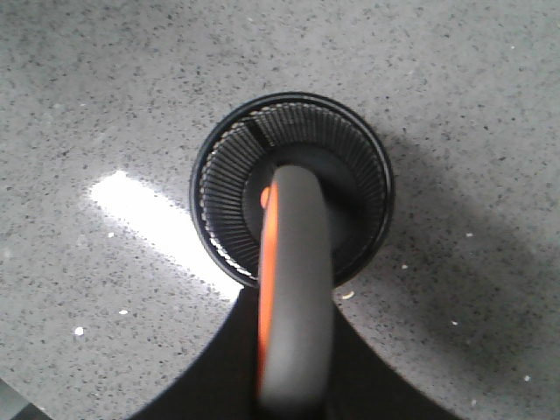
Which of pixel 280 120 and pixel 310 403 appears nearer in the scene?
pixel 310 403

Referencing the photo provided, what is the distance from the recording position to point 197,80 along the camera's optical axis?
29.1 cm

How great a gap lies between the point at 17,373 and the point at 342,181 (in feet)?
0.82

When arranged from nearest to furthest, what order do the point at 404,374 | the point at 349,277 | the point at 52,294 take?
the point at 349,277
the point at 404,374
the point at 52,294

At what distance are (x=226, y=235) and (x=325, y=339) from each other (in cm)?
14.7

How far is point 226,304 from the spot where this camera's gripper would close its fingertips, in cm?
17.1

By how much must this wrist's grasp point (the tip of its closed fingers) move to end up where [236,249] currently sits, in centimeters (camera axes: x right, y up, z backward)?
(-2.4, 0.8, -9.5)

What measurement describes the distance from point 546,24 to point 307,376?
301 millimetres

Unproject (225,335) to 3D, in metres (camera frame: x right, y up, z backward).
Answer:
(-0.012, -0.027, -0.087)

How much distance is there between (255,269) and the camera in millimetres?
201

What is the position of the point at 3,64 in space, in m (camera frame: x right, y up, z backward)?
(-0.196, 0.096, -0.303)

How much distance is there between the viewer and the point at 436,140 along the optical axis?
0.908 ft

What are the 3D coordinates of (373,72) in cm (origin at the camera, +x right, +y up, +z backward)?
(5.9, 8.4, -28.2)

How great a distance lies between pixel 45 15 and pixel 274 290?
1.049ft

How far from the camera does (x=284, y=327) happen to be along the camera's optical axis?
0.07m

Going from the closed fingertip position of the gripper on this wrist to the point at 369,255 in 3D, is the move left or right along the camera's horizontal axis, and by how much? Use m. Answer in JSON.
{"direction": "right", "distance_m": 0.036}

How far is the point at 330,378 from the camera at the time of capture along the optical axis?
7.1 centimetres

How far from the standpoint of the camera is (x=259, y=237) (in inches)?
10.66

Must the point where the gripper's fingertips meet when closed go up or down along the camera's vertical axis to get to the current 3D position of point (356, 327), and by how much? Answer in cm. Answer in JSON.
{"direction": "down", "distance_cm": 4.9}

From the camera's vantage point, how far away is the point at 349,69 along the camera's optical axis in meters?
0.28

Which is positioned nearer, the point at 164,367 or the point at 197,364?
the point at 197,364

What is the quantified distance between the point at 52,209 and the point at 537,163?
318 millimetres

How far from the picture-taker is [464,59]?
0.28m

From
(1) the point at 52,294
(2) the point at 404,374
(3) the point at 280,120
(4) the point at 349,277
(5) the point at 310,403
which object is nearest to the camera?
(5) the point at 310,403

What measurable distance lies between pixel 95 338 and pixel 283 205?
255 mm

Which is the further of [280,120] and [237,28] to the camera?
[237,28]

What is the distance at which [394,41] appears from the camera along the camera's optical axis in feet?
0.93
